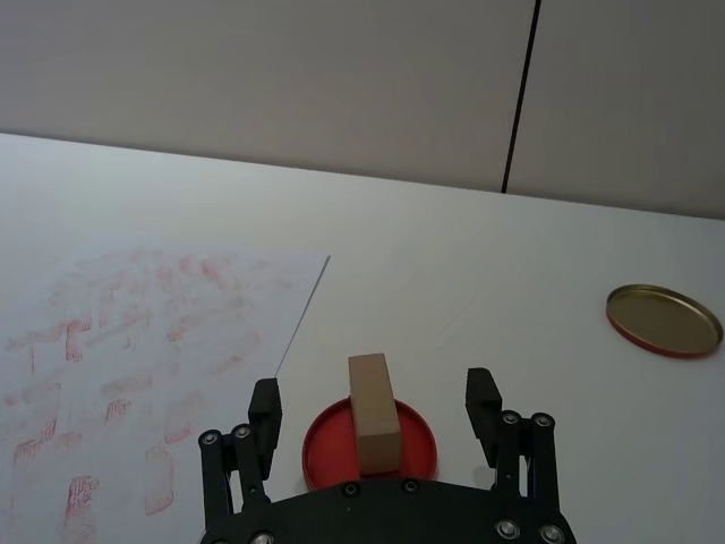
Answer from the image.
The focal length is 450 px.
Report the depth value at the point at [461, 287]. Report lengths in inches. About 13.0 in.
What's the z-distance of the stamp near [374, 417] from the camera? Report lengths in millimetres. Looks like 190 mm.
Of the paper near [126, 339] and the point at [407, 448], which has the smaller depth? The point at [407, 448] is nearer.
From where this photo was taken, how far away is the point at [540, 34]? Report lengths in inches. Estimated at 15.5 in.
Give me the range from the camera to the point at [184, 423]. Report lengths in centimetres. The depth is 23.2 cm.
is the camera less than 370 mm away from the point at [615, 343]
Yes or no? yes
